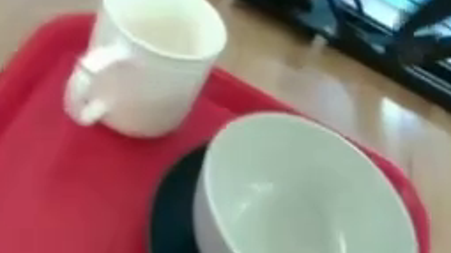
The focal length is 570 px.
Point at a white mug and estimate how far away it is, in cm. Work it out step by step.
Position in the image: (142, 69)
Edge pixels: (92, 38), (204, 81)
Apparent size = sqrt((204 - 92)^2 + (81 - 38)^2) = 120 px
Physical size: about 8.0 cm
Distance = focal length * physical size / apparent size = 570 * 8.0 / 120 = 38.0 cm
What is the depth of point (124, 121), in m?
0.413
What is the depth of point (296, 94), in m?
0.566
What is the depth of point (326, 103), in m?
0.581
